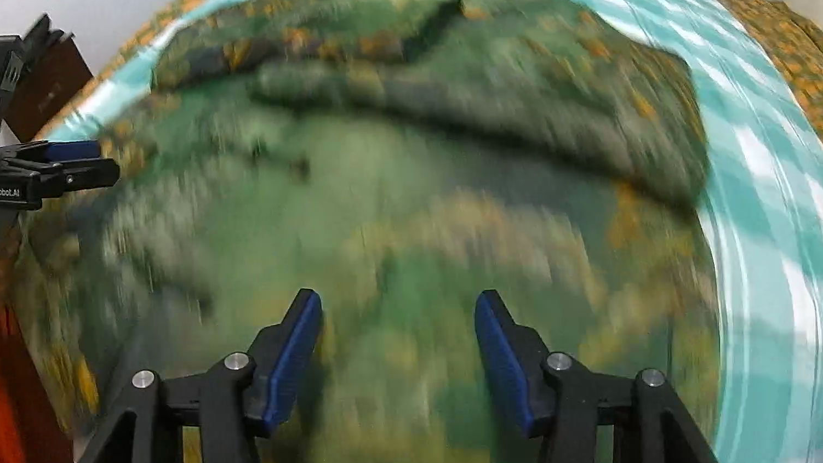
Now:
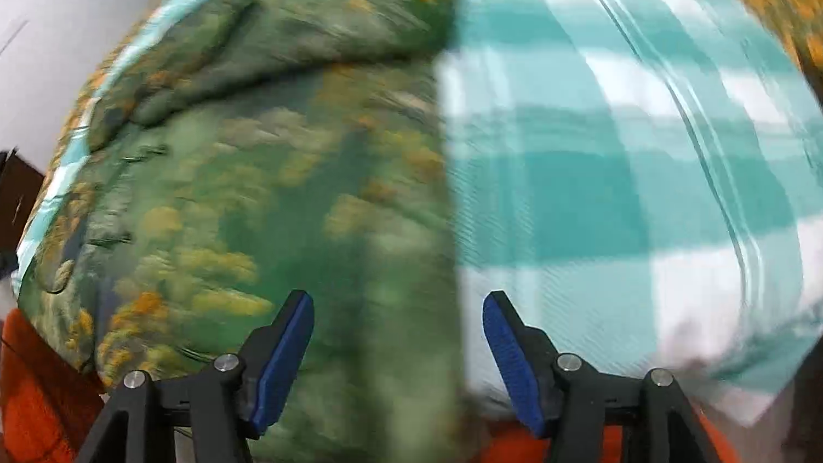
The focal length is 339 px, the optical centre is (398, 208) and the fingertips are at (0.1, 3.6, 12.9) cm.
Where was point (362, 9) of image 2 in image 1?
[646, 114]
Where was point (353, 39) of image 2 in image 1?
[649, 157]
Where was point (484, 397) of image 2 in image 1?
out of view
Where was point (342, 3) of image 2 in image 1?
[619, 89]
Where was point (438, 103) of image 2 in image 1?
[718, 295]
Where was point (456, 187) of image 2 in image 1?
[723, 409]
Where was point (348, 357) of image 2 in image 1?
out of view
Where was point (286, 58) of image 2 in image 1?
[558, 132]
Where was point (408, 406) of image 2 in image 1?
out of view
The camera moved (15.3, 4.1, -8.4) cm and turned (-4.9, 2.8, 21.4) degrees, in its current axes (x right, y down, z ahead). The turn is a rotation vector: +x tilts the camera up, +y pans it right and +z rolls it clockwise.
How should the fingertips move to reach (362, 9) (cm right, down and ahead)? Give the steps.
Match in image 1: (646, 114)
Lens distortion: too large to triangulate
Estimated depth ~ 25.5 cm
Right of the camera ~ -3.1 cm
Down from the camera ~ -17.1 cm
From the fingertips = (right, down, depth) - fingertips = (-3.1, -17.1, 25.5) - (0.1, 3.6, 12.9) = (-3.2, -20.7, 12.6) cm
Between the fingers? no
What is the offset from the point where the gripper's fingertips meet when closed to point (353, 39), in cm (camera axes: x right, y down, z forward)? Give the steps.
Match in image 1: (649, 157)
Lens distortion: too large to triangulate
Estimated depth ~ 24.3 cm
Right of the camera ~ -3.6 cm
Down from the camera ~ -13.4 cm
From the fingertips = (right, down, depth) - fingertips = (-3.6, -13.4, 24.3) - (0.1, 3.6, 12.9) = (-3.7, -17.0, 11.4) cm
Between the fingers? no
